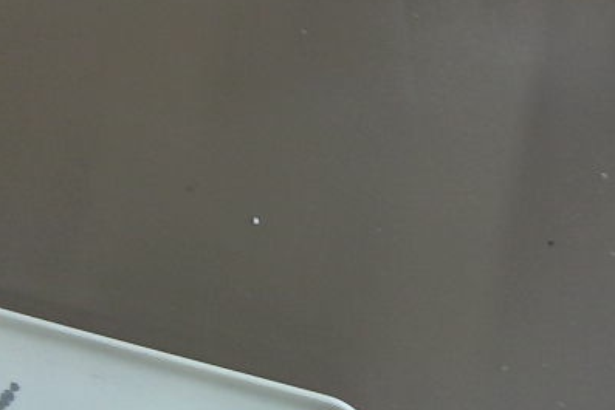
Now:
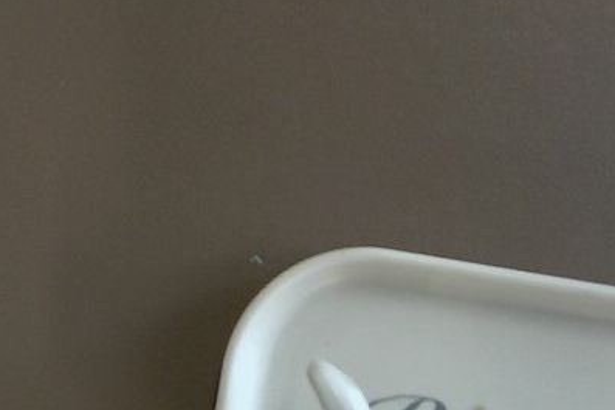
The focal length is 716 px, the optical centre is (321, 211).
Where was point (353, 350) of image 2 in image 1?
out of view
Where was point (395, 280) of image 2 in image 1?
out of view
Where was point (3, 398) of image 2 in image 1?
out of view
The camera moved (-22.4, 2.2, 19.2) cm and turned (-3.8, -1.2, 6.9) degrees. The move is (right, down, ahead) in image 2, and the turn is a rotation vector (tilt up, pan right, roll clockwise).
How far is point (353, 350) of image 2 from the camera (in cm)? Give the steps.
In image 1: out of view, so can't triangulate
Estimated depth ≈ 18.2 cm
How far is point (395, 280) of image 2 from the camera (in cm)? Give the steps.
In image 1: out of view, so can't triangulate
Estimated depth ≈ 17.7 cm
